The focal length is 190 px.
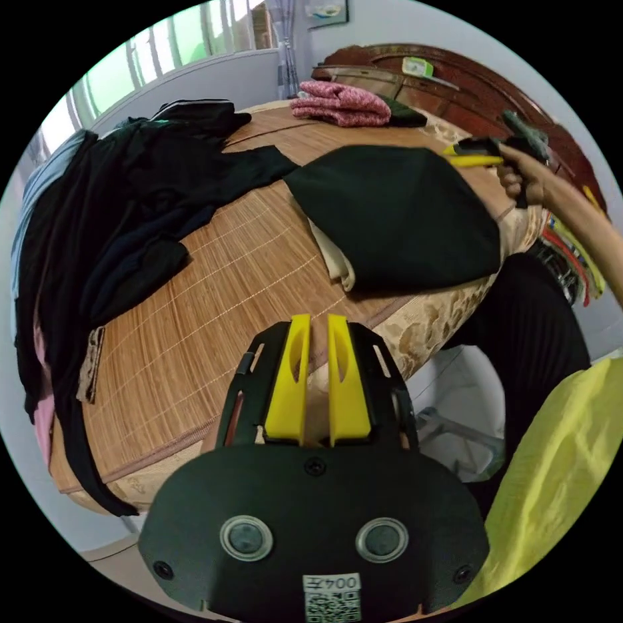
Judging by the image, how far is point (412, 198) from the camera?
223mm

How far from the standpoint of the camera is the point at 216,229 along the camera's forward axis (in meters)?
0.29

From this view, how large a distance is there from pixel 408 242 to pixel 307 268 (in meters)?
0.13

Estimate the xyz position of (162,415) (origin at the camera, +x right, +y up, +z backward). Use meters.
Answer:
(-0.187, -0.126, -0.166)

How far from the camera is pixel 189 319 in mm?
220

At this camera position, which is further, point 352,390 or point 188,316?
point 188,316

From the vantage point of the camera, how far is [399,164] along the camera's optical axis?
0.772 feet

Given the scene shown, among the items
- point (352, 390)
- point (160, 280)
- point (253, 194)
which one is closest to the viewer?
point (352, 390)

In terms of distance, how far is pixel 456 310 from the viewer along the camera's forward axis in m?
0.23

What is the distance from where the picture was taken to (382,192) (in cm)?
22.1

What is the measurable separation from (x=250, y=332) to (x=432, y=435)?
688 mm

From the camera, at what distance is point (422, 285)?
0.21 meters

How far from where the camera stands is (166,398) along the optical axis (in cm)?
17.6

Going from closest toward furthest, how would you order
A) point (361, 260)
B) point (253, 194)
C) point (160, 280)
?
1. point (361, 260)
2. point (160, 280)
3. point (253, 194)

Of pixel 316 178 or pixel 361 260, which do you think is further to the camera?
pixel 316 178

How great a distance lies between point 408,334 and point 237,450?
21.8 centimetres

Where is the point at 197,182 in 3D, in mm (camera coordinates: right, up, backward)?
(-241, 275, -303)

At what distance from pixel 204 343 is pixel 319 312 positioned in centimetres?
14.5

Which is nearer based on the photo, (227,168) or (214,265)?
(214,265)

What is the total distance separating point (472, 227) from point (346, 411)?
1.120 feet

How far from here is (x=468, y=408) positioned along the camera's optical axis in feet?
2.12

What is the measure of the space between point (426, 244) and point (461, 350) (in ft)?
2.81

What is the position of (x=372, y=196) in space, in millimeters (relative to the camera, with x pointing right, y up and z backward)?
(81, 155, -219)
